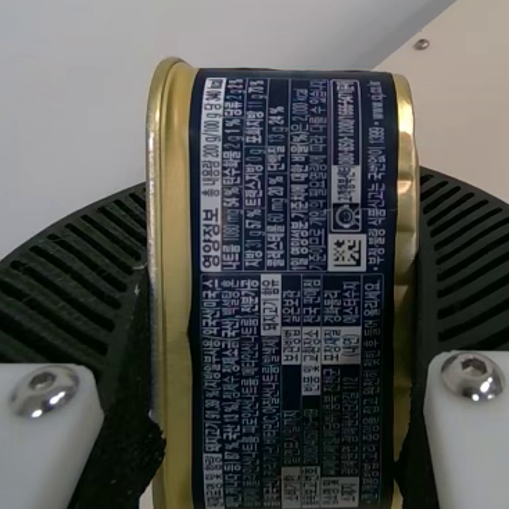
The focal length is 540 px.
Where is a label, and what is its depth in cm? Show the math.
Location: (294, 149)
Edges: (193, 292), (392, 293)
Apparent size = √((392 - 193)² + (293 - 292)²) = 199 px
Actual size ≈ 3.6 cm
Distance = focal length · actual size / apparent size = 540 · 3.6 / 199 = 9.8 cm
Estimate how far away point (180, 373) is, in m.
0.097
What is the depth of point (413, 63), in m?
0.500
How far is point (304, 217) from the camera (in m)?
0.098
